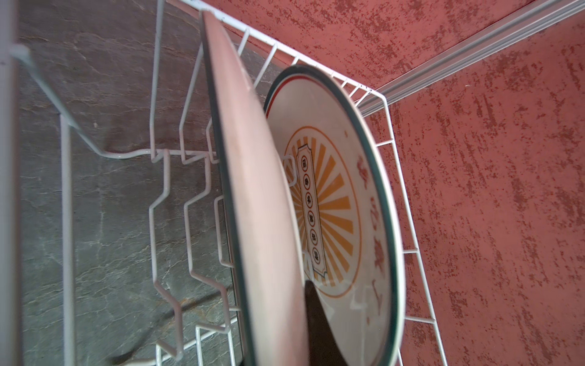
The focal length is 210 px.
Query: As seen in the photo, which lies farther from the camera: the spot at pixel (458, 125) or the spot at pixel (163, 296)?
Result: The spot at pixel (458, 125)
Query: depth from camera for the spot at pixel (452, 22)
Answer in centimeters.
Result: Around 32.6 cm
Query: depth of the spot at pixel (488, 265)
Answer in centimeters.
Result: Around 34.3 cm
Query: At what distance from the camera does the spot at pixel (443, 158) appear (centimeters)?
Result: Around 40.1 cm
